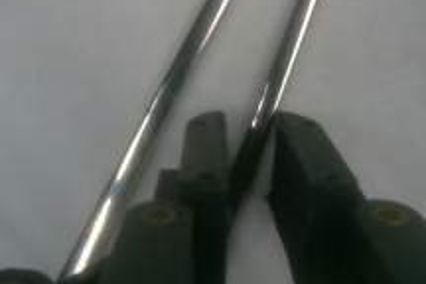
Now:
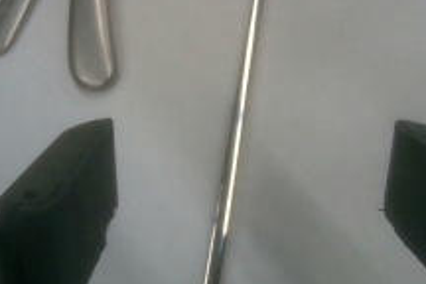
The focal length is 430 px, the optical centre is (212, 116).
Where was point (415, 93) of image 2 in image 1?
out of view
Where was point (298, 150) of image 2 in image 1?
[273, 31]
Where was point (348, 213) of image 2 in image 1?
[333, 122]
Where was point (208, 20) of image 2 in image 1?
out of view
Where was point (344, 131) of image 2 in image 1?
[342, 3]
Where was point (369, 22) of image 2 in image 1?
out of view
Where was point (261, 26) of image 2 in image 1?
out of view
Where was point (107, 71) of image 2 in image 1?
out of view
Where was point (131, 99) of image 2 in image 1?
out of view
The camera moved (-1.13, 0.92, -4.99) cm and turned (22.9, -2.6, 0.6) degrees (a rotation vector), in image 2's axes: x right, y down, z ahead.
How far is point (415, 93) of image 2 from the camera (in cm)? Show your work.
Match in image 1: out of view, so can't triangulate
Depth by eye ≈ 15.7 cm
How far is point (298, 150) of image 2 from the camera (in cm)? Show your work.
Match in image 1: (273, 31)
Lens distortion: small
Corrected for the turn = (273, 31) rotated by (-22.9, 2.6, -0.6) degrees = (293, 204)
Shift in y = 204 - 150 = 54 px
Pixels from centre = 204 - 116 = 88 px
Depth = (focal length · move down - pixels from centre · move ahead) / shift = (430 · 0.92 - 88 · (-4.99)) / 54 = (395.6 - (-439.12)) / 54 = 834.72 / 54 = 15.5 cm
